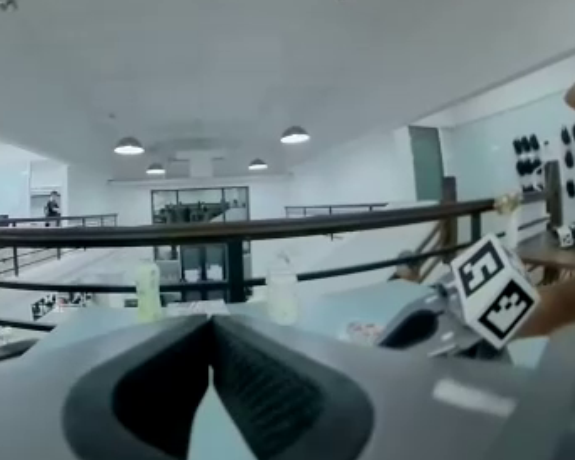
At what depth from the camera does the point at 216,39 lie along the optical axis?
2.847 m

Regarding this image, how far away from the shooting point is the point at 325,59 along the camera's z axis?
370.1 centimetres

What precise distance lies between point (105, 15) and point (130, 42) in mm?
600

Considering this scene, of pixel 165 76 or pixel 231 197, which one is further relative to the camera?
pixel 231 197

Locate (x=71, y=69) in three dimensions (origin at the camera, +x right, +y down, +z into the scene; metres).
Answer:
(-3.224, -2.504, 2.466)

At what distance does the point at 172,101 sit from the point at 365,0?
149.09 inches

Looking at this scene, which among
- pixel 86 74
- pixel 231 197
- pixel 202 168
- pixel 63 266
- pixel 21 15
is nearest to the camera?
pixel 21 15

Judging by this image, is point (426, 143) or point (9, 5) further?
point (426, 143)

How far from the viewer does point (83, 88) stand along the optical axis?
9.864ft

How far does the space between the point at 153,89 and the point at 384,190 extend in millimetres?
4804

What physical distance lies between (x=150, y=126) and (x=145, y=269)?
5.917 metres

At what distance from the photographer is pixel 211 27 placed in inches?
102.91

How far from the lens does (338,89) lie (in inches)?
185.84

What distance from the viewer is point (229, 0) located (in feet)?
7.349

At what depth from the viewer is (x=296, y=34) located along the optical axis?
3.052 meters

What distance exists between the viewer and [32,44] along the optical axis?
1661 millimetres

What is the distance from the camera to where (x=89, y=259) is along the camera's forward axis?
4432 millimetres

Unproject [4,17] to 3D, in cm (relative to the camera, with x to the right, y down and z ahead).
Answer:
(-306.3, -244.2, 104.7)

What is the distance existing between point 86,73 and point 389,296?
15.582 ft

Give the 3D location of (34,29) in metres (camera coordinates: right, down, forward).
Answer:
(-2.973, -2.506, 1.475)

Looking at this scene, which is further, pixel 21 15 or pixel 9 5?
pixel 21 15

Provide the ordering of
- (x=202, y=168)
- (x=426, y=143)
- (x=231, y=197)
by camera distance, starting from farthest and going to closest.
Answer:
(x=231, y=197)
(x=202, y=168)
(x=426, y=143)

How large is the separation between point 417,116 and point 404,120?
0.925 feet
